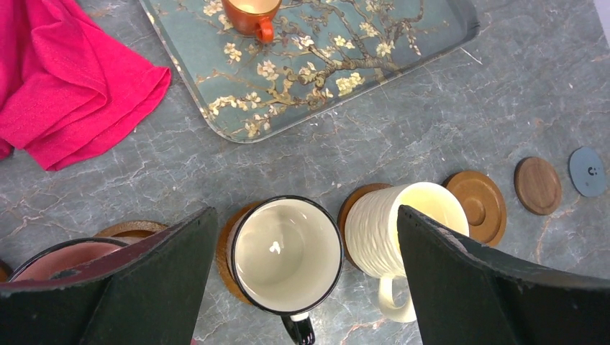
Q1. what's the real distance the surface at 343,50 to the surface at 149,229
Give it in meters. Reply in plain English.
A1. Straight-line distance, the surface at 343,50 to the surface at 149,229: 0.310 m.

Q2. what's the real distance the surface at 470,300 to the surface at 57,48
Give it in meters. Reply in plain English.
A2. Straight-line distance, the surface at 470,300 to the surface at 57,48: 0.373 m.

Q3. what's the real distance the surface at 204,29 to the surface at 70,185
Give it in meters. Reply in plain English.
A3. Straight-line distance, the surface at 204,29 to the surface at 70,185: 0.214 m.

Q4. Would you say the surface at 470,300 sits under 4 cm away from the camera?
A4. No

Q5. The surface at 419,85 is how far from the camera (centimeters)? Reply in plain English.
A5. The distance from the camera to the surface at 419,85 is 43.9 cm.

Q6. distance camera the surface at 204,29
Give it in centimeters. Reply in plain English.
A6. From the viewpoint of this photo, the surface at 204,29 is 35.2 cm away.

